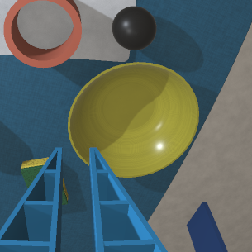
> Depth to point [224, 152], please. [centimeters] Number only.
167.5
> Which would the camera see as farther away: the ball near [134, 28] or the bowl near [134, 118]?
bowl
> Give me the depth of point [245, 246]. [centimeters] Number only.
218.7
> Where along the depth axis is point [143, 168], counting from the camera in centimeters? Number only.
50.1
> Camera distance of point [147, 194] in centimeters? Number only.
59.7
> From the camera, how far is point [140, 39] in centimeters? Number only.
38.5
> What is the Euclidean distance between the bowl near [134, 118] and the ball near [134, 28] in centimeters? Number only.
16.2
